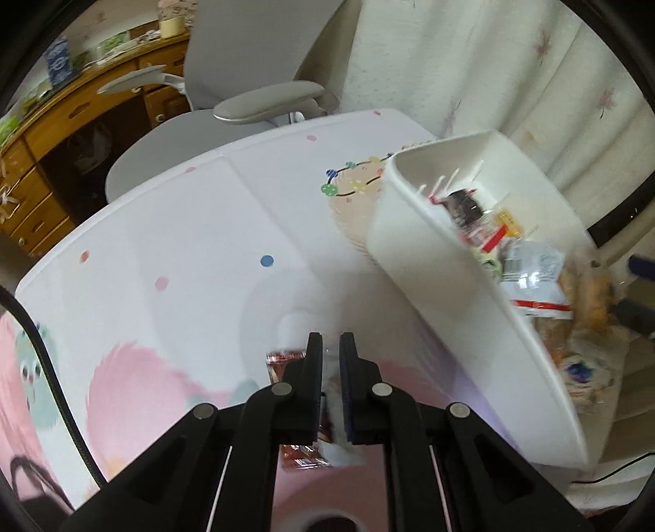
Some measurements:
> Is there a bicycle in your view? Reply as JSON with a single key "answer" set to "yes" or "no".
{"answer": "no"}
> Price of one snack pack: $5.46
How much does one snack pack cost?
$5.46
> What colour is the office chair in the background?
Grey
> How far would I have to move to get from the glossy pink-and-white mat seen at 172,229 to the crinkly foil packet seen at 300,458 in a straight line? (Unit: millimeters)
212
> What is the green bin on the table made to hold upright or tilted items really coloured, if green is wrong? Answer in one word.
White
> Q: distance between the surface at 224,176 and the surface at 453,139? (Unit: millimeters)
226
